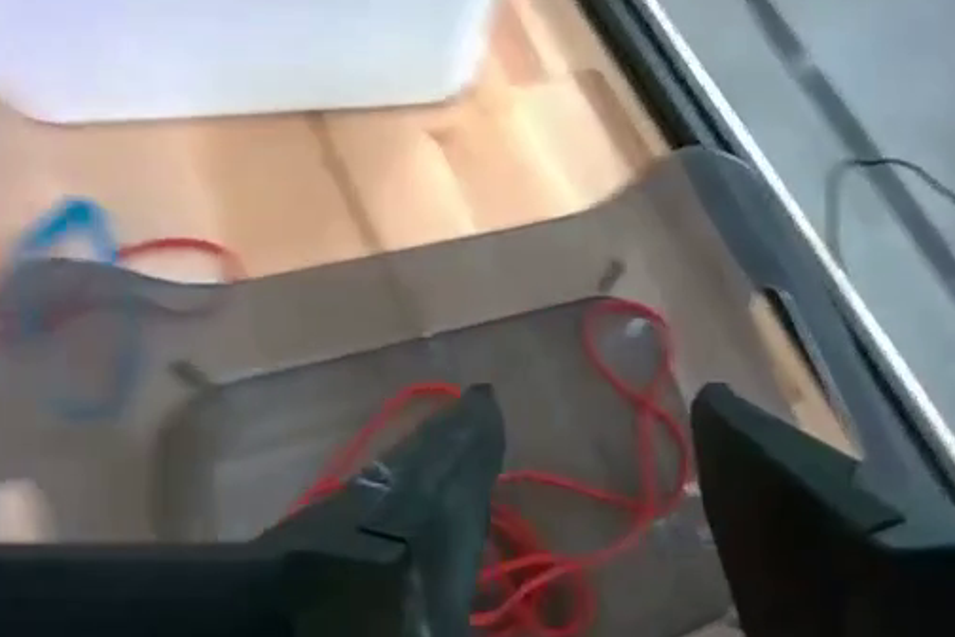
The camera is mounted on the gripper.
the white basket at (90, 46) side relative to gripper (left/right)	Left
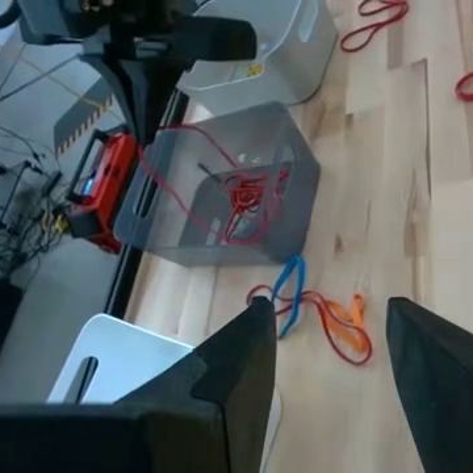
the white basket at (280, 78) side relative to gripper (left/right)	Left
